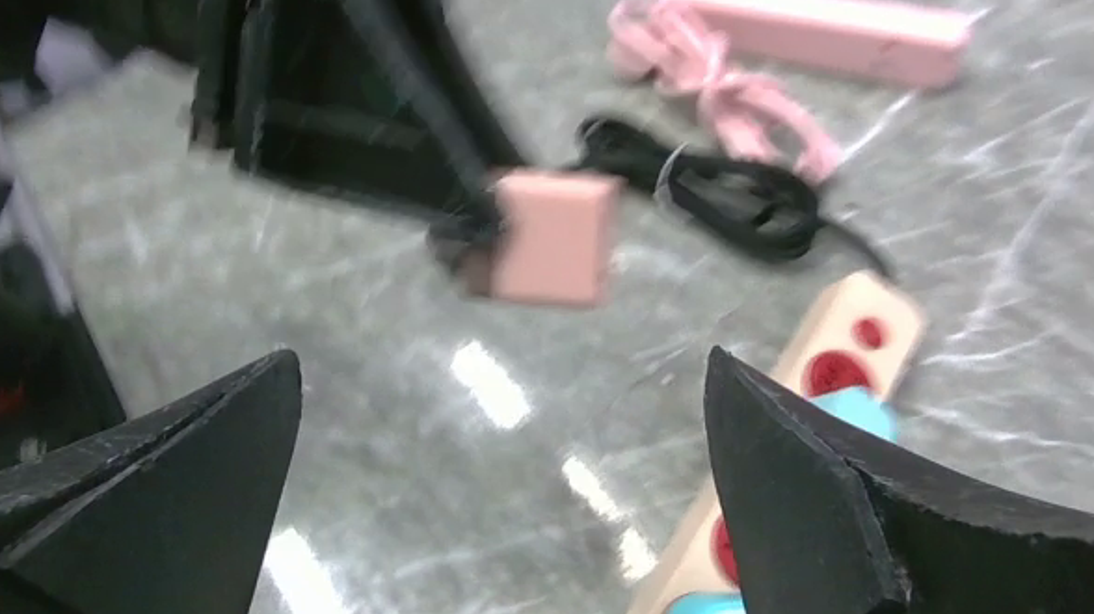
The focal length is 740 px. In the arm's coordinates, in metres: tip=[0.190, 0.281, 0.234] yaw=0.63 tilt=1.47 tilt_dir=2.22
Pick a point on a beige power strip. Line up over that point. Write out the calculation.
Beige power strip: at (858, 337)
Where the gripper would land: (581, 598)
Gap right in the image ≈ 0.142 m
Gap up in the image ≈ 0.112 m
Image right, in the arm's axes = (cos(yaw), sin(yaw)) = (cos(0.63), sin(0.63)) = (0.808, 0.589)
Image up, in the arm's axes = (-sin(yaw), cos(yaw)) = (-0.589, 0.808)
Move = gap right * image right + gap up * image up = 0.142 * (0.808, 0.589) + 0.112 * (-0.589, 0.808) = (0.049, 0.174) m
Goal = tip + move = (0.190, 0.281) + (0.049, 0.174) = (0.239, 0.455) m
Distance to move = sqrt(0.049^2 + 0.174^2) = 0.181 m
Lined up to begin with (within 0.02 m)? 0.181 >= 0.02, so no
